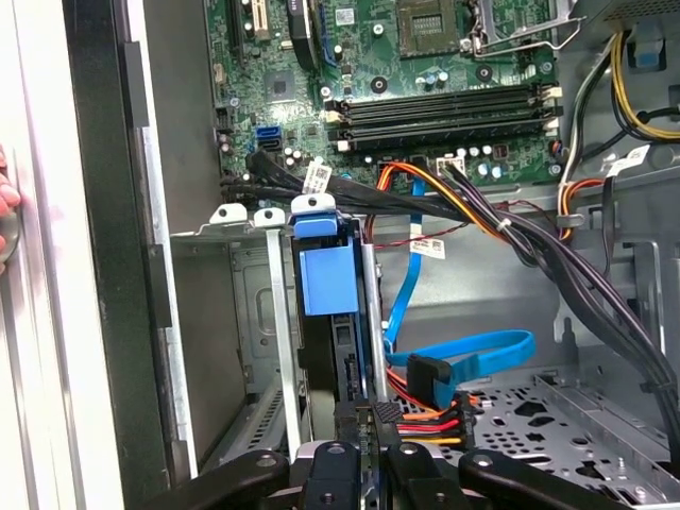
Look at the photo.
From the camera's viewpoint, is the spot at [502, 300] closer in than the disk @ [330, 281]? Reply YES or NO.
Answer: NO.
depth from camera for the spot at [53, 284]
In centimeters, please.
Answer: 33.8 cm.
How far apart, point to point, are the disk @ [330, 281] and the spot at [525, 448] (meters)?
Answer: 0.152 m.
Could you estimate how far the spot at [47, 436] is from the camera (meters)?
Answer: 0.343 m.
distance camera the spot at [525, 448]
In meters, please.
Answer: 0.226 m.
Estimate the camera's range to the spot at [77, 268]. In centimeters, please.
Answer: 33.7 cm.
